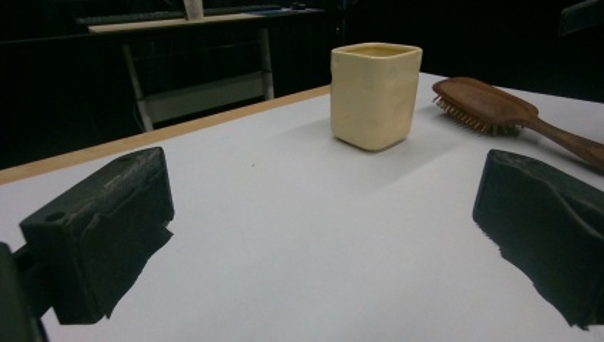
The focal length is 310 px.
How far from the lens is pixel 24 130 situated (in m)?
1.372

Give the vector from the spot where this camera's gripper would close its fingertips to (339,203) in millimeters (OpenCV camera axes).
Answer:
(25, 28, 177)

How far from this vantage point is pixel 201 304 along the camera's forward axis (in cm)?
19.8

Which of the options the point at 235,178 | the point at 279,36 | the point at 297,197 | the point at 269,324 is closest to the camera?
the point at 269,324

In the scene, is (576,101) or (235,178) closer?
(235,178)

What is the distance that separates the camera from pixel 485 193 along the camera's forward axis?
0.086 meters

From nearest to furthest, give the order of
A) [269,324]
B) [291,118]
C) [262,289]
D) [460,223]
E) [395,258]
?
[269,324] < [262,289] < [395,258] < [460,223] < [291,118]

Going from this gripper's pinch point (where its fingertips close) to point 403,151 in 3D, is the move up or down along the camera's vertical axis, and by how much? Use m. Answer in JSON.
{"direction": "up", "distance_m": 0.025}

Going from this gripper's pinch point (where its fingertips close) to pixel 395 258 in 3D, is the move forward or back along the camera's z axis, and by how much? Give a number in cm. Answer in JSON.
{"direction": "forward", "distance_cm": 11.6}

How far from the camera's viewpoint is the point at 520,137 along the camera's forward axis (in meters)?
0.394

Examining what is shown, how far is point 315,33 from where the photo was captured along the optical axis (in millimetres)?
2207

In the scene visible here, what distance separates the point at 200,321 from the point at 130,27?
115.8cm

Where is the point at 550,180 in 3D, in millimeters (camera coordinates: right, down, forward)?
(56, 2, 69)

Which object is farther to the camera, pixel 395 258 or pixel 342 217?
pixel 342 217

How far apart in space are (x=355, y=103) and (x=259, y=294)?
0.231 meters

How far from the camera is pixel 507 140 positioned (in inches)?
15.27

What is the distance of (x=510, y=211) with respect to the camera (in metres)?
0.078

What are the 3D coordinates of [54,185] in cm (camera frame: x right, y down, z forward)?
(-26.5, 1.6, 32.8)

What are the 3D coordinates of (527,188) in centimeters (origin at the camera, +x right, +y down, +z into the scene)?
(5.3, 0.4, 7.3)

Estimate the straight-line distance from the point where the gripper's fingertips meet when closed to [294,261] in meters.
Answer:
0.134

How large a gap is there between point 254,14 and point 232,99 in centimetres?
66.2

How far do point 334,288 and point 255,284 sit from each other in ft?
0.175

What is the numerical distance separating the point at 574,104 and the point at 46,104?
5.934 ft

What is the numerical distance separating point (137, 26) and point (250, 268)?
115.1 centimetres

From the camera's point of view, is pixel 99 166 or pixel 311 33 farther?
pixel 311 33

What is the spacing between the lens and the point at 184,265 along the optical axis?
227 mm

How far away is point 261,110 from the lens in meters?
0.561
